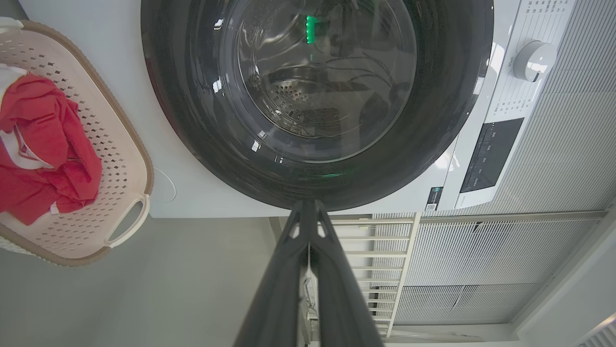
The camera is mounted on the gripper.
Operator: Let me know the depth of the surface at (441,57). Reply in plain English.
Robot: 33.3 centimeters from the camera.
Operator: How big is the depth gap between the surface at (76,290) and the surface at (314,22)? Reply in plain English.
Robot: My estimate is 7.8 centimeters.
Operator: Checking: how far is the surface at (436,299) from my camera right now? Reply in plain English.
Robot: Looks like 216.3 centimeters.
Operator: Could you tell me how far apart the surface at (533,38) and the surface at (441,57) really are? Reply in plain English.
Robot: Best guess: 14.6 centimeters.
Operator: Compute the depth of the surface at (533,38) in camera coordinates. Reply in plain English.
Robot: I'd say 32.6 centimeters.
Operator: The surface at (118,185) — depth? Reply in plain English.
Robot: The camera is 46.0 centimeters from the surface at (118,185).
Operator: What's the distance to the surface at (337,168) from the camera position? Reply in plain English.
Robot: I'd estimate 48.4 centimeters.
